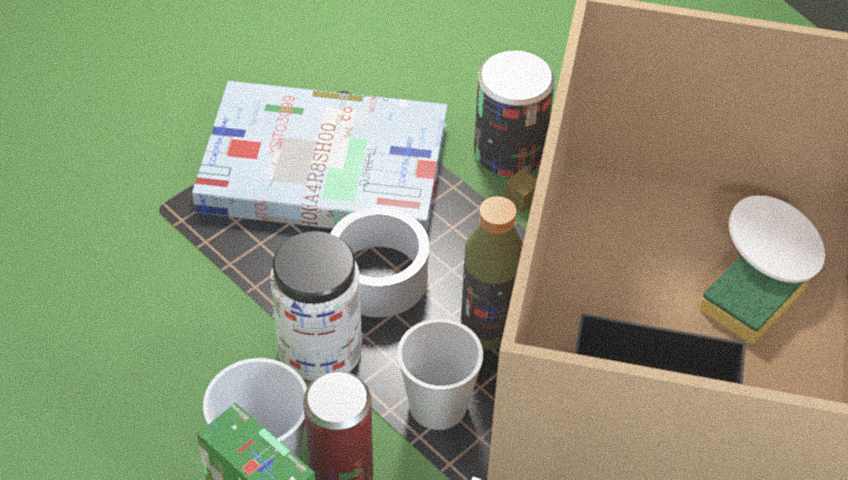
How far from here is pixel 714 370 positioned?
1256 millimetres

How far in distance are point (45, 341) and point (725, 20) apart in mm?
675

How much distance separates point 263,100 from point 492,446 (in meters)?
0.496

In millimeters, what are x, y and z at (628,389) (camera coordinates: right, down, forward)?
(147, 108, 1016)

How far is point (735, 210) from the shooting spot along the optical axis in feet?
4.325

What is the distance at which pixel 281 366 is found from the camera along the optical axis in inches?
45.56

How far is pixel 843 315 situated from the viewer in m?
1.308

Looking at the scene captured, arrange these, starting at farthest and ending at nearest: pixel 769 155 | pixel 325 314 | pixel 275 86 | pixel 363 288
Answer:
pixel 275 86
pixel 769 155
pixel 363 288
pixel 325 314

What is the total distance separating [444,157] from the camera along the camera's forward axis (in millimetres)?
1433

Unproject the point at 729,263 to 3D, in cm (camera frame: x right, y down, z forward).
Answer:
(29.2, 2.2, 134.5)

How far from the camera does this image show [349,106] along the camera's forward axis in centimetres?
143.5

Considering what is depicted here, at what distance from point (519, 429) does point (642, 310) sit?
26.8cm

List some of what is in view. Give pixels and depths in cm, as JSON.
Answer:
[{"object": "block", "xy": [521, 190], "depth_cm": 137.3}]

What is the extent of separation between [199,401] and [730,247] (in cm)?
52.4

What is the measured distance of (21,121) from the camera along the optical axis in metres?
1.457

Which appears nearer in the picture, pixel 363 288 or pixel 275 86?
pixel 363 288

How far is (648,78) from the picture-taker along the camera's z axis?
1.311m

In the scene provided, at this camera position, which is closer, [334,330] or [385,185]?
[334,330]
